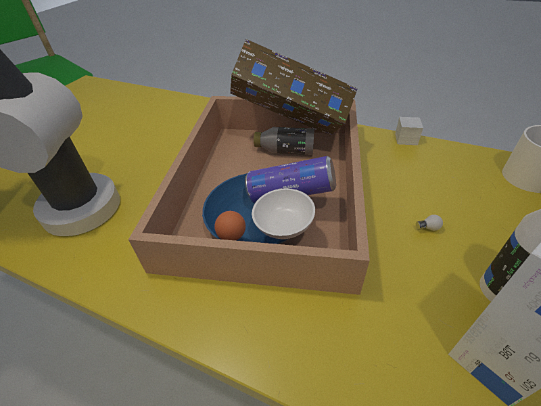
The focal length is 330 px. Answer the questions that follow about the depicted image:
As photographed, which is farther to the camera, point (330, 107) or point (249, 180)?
point (330, 107)

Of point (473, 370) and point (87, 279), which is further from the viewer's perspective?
point (87, 279)

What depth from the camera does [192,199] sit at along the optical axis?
22.73 inches

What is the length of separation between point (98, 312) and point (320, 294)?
294mm

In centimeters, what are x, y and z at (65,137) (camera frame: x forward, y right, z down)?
(46.9, -29.2, -9.4)

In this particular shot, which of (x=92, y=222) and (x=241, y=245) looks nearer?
(x=241, y=245)

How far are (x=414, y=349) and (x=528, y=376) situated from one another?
107 mm

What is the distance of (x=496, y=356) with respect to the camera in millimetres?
318

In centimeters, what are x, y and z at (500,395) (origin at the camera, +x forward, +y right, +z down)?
(33.7, 23.5, 19.7)

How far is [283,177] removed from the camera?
1.598ft

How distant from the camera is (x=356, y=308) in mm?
419

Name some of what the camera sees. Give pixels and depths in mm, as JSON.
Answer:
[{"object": "block", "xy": [408, 130], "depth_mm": 651}, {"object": "bulb", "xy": [431, 222], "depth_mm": 493}, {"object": "bowl", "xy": [283, 213], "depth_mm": 486}, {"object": "can", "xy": [293, 178], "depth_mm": 482}]

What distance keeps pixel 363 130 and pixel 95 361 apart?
99.7 centimetres

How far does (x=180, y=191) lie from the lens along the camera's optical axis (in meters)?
0.543

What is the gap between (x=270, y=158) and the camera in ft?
2.150

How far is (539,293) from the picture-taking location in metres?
0.253

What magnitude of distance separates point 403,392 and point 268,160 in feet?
1.436

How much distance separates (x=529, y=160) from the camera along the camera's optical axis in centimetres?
53.5
